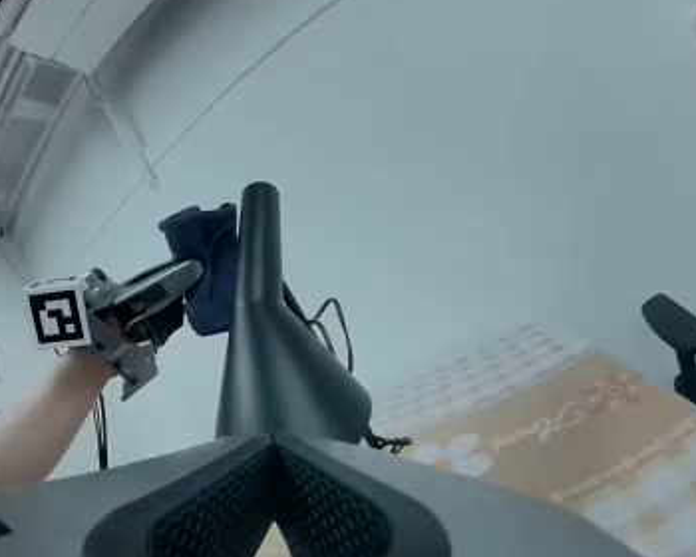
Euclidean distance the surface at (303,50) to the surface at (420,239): 0.898 metres
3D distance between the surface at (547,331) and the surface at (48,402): 1.068 metres
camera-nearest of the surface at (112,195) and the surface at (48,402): The surface at (48,402)
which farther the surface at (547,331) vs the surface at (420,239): The surface at (420,239)
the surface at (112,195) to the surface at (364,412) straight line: 1.836 metres
